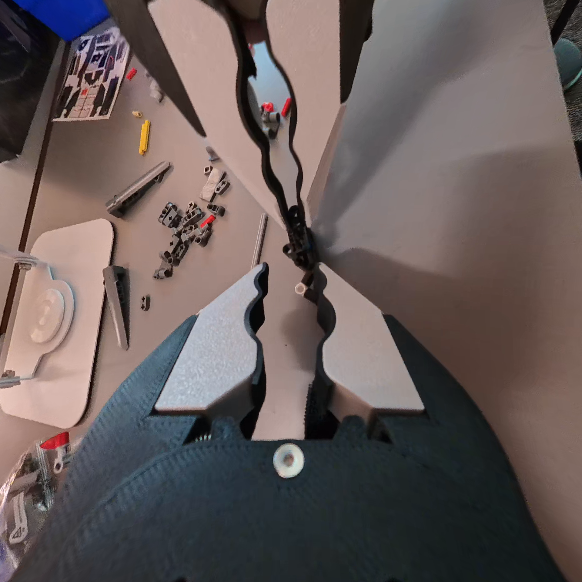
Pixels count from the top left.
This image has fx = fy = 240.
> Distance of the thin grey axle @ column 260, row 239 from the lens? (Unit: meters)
~0.200 m.
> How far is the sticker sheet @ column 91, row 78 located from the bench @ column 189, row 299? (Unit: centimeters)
~41.2 cm.
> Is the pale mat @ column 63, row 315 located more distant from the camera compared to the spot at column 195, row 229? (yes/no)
Yes.
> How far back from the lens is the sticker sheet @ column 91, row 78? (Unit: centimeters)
~36.6 cm.
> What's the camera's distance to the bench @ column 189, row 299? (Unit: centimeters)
~22.0 cm.
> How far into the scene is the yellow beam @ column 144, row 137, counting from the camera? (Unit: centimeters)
~28.2 cm.
